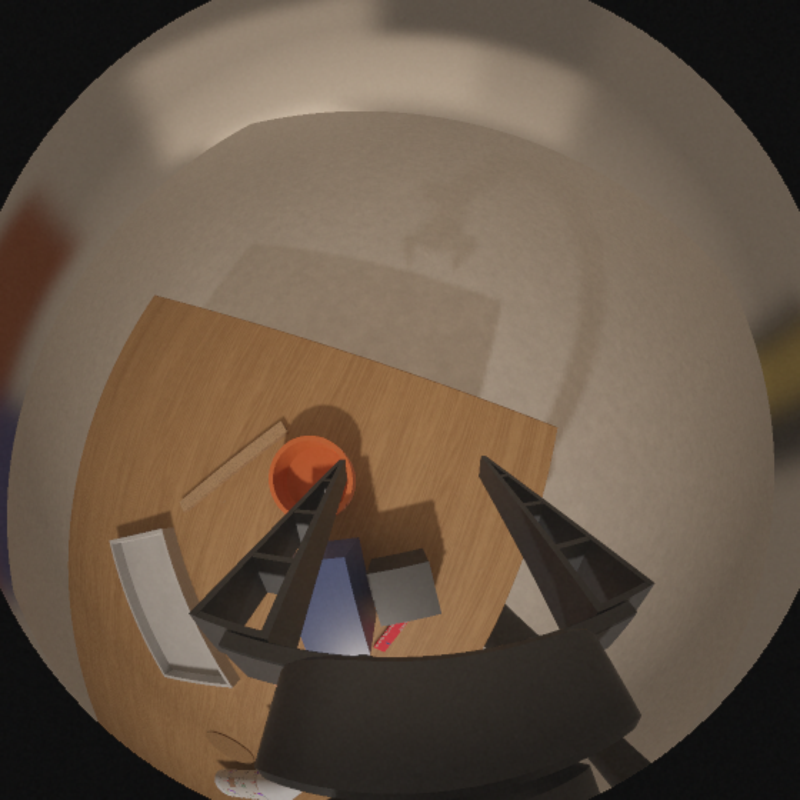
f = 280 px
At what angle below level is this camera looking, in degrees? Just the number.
72
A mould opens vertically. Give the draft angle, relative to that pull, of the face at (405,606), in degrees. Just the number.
90
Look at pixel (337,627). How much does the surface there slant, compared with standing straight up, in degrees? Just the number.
90
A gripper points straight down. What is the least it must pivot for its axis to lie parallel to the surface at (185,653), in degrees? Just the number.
90
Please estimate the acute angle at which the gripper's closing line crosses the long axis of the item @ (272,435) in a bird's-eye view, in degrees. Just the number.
37
